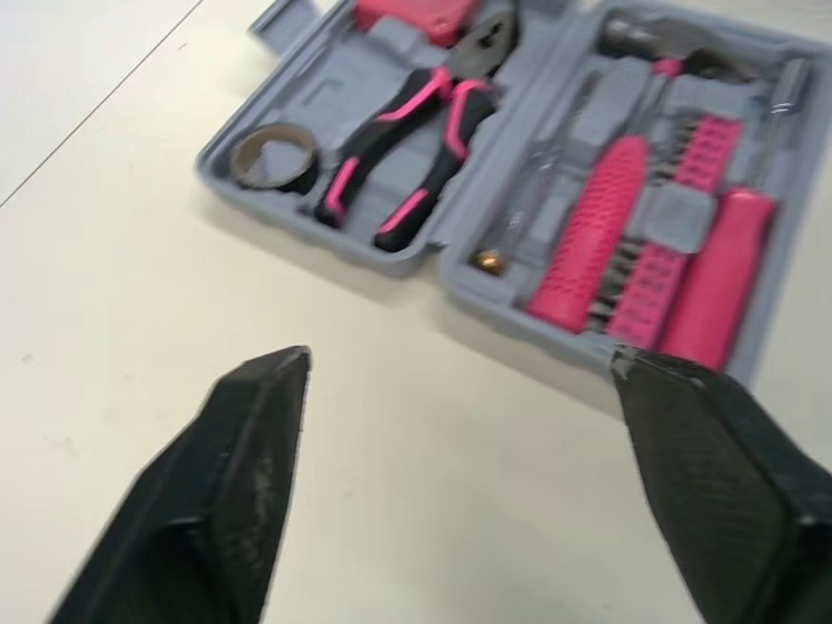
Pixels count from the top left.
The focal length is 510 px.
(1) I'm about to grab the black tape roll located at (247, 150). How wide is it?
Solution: Around 4.1 cm
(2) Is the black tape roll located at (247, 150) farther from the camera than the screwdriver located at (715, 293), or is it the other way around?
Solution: The black tape roll
